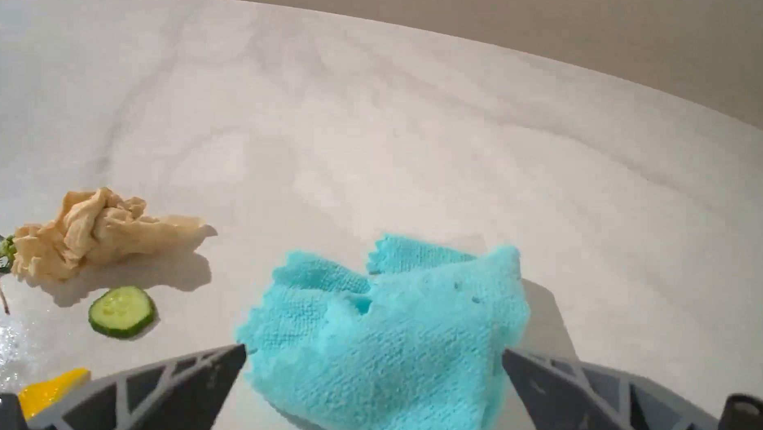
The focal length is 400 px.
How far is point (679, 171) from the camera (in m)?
0.38
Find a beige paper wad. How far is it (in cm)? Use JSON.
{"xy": [101, 231], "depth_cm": 18.3}
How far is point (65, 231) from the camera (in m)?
0.18
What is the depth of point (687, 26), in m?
0.65
